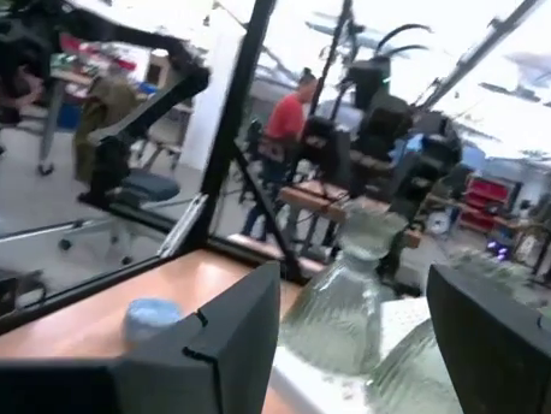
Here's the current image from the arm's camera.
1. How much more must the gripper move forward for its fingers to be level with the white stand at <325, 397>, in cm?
5.2 cm
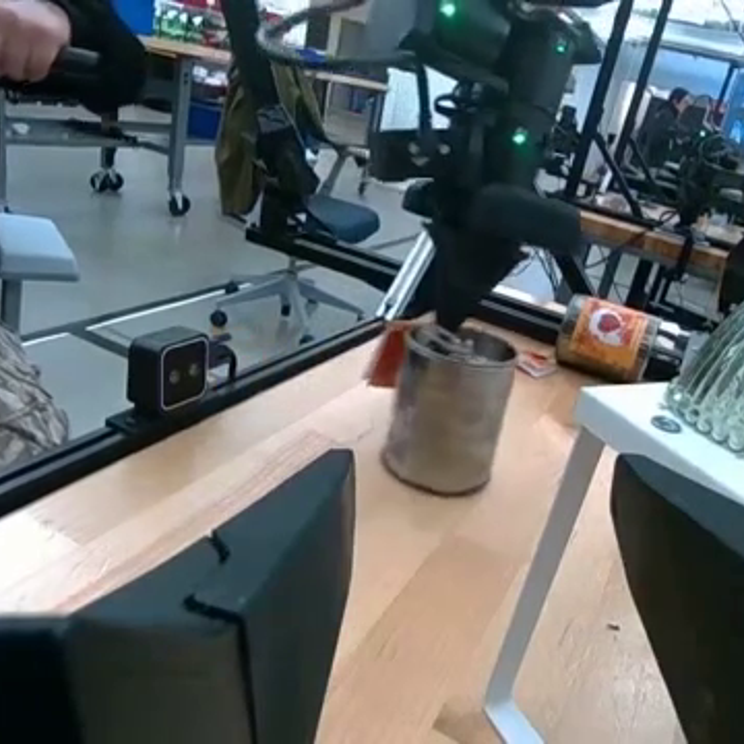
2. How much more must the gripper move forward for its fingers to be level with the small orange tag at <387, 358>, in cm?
35.3 cm
